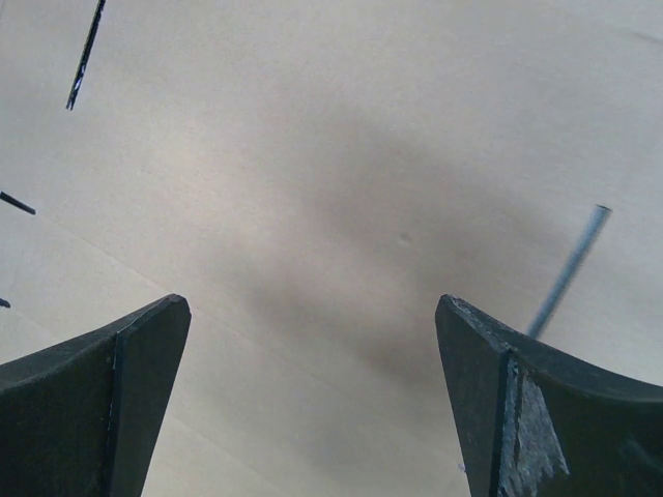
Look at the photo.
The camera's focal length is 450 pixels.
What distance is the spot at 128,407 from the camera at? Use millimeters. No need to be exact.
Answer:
about 105 mm
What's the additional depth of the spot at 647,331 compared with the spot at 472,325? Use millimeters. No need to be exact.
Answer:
about 53 mm
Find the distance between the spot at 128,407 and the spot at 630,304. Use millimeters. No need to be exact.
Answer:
about 174 mm
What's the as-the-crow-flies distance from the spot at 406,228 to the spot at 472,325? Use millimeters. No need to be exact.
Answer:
about 82 mm
